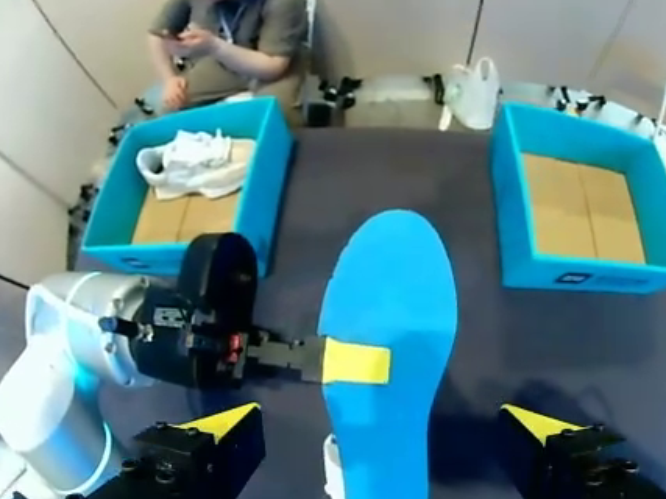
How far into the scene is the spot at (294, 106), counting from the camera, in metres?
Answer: 1.093 m
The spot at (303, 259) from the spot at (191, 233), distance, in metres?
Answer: 0.254 m
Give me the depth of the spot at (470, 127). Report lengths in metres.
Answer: 1.553 m
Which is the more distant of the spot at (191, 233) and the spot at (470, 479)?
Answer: the spot at (191, 233)
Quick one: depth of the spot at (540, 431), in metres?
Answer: 0.068 m
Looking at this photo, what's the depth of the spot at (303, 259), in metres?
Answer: 0.574 m
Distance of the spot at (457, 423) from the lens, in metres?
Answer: 0.430 m
